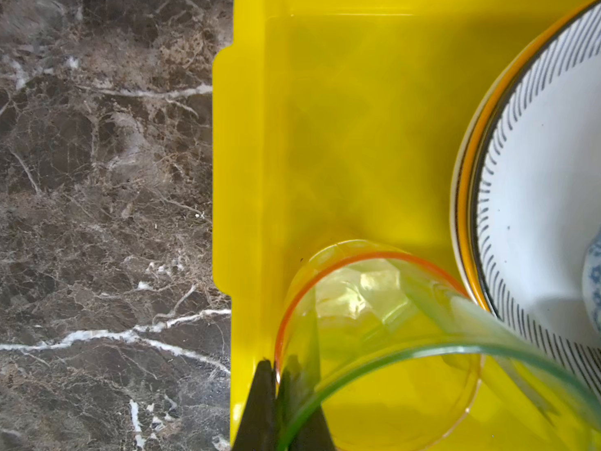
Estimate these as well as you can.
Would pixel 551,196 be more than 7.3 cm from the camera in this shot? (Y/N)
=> Y
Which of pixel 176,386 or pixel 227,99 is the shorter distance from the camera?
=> Pixel 227,99
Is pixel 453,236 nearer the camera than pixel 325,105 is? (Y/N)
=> Y
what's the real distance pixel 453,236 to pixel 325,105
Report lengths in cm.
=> 11.2 cm
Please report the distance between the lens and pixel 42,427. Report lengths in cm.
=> 21.4 cm
